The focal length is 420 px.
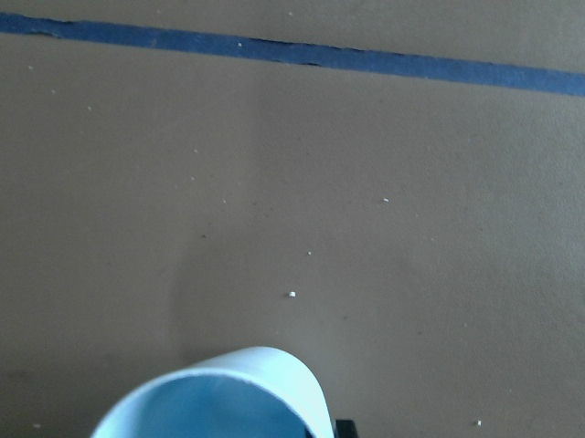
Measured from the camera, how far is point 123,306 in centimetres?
19.9

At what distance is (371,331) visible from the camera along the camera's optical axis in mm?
190

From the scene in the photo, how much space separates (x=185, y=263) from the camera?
0.197m

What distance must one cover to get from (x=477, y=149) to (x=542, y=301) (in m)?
0.073

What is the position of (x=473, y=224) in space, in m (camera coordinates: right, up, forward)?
(0.080, -0.003, 0.187)

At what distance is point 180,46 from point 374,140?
10.0cm

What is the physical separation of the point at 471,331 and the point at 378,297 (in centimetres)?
4.3

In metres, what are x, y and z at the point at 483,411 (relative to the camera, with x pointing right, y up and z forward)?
(0.084, -0.086, 0.187)

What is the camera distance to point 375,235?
191mm

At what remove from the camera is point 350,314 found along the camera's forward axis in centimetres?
19.1

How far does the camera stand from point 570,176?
0.185 meters

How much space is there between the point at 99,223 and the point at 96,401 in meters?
0.084

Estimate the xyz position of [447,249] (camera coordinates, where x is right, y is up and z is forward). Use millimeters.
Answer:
(68, -14, 188)

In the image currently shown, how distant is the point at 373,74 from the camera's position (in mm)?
191

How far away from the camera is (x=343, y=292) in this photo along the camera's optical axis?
0.628 feet

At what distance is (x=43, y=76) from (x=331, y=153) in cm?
14.3

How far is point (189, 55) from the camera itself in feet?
0.647

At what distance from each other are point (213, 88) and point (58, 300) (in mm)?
125
